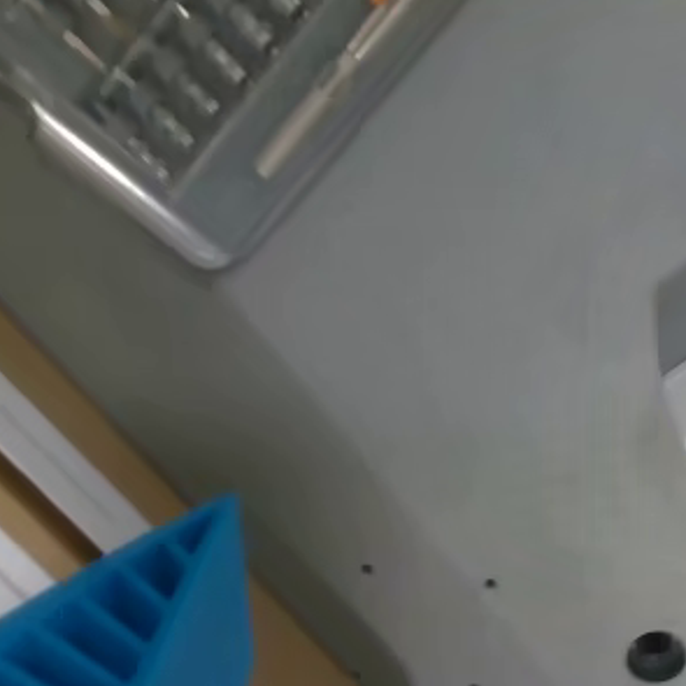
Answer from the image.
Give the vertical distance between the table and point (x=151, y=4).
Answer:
It's 1.5 centimetres up.
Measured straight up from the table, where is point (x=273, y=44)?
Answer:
It's 1.7 centimetres up.
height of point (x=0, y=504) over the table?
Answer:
Its height is 6.0 centimetres.
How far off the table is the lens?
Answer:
It's 35.7 centimetres up.
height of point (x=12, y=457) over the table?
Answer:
Its height is 5.6 centimetres.
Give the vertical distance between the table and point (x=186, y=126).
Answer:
Its height is 1.7 centimetres.
